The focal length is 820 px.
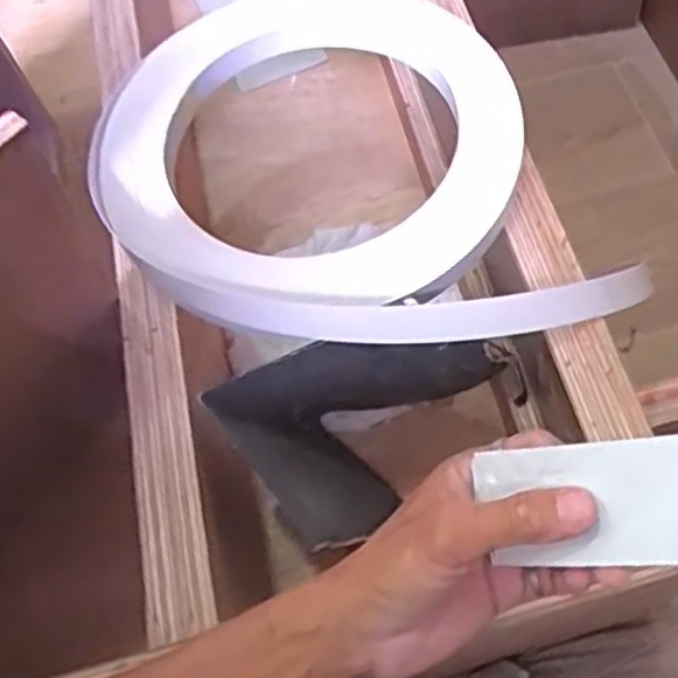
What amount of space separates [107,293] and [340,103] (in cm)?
34.7

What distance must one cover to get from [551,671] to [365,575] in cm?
22.8

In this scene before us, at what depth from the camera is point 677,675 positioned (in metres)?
0.499

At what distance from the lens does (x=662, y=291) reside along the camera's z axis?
91.9 centimetres

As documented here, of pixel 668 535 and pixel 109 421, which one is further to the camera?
pixel 109 421

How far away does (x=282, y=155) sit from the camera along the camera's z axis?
0.737 m

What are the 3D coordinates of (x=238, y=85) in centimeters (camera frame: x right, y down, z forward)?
(-9.5, -24.3, 78.4)

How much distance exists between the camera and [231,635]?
0.371 m

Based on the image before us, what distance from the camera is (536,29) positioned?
3.581 feet

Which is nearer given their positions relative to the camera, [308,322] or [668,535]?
[668,535]

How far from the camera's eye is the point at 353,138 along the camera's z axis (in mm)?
728

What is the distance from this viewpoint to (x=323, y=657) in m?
0.361

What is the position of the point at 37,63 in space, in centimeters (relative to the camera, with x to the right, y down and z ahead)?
(-30.6, -28.4, 86.3)

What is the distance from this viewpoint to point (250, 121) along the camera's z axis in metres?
0.777

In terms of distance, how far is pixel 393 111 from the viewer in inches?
28.41

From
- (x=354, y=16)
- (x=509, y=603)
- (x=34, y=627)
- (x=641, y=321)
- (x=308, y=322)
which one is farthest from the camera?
(x=641, y=321)

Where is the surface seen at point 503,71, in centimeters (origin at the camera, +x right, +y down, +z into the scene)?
(10.8, -17.7, 52.1)

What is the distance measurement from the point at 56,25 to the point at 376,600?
750mm

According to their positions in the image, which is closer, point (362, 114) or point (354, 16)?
point (354, 16)

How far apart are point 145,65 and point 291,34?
10.2 centimetres

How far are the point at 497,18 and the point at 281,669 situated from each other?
95.0 centimetres

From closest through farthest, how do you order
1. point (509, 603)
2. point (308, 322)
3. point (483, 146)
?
point (509, 603), point (308, 322), point (483, 146)

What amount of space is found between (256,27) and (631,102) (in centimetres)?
69.1
